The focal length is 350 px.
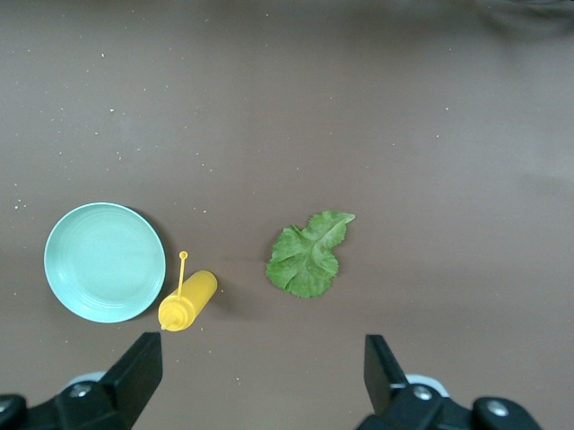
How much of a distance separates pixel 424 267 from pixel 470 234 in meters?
0.094

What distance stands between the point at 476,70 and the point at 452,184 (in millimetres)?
186

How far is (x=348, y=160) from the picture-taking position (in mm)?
567

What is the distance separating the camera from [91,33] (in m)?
0.553

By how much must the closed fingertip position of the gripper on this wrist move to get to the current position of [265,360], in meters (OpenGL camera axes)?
(-0.031, -0.189, -0.432)

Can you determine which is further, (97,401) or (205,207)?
(205,207)

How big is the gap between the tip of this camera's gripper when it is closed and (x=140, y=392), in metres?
0.057

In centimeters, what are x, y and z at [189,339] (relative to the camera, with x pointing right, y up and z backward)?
(-17.1, -21.3, -59.4)

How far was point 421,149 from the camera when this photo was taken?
1.853 ft

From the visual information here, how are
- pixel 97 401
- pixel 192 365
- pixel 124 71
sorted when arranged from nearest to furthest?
1. pixel 97 401
2. pixel 124 71
3. pixel 192 365

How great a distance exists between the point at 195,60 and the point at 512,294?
653 millimetres

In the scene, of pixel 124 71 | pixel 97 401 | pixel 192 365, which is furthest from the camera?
pixel 192 365

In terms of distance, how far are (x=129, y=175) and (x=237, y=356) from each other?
1.167 ft

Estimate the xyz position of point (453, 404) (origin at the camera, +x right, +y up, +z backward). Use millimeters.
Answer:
(51, -58, -106)

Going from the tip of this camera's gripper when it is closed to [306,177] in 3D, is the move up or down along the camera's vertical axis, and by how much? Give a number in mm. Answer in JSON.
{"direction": "up", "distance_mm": 123}

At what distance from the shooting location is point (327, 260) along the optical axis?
1.870 ft

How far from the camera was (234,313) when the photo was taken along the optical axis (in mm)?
590

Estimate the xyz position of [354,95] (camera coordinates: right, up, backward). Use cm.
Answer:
(10.6, 19.6, -55.8)

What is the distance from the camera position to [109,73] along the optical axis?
55.8cm

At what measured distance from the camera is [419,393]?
0.103m

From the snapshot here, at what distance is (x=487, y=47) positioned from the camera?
21.71 inches

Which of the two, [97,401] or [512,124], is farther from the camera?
[512,124]

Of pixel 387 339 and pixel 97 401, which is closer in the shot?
pixel 97 401

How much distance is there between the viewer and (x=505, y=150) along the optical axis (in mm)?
564

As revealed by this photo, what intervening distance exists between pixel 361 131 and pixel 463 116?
0.167 m

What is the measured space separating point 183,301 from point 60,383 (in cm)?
36.3

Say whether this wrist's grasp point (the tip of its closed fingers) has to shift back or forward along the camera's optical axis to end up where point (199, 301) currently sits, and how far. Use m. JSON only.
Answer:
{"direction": "forward", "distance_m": 0.310}
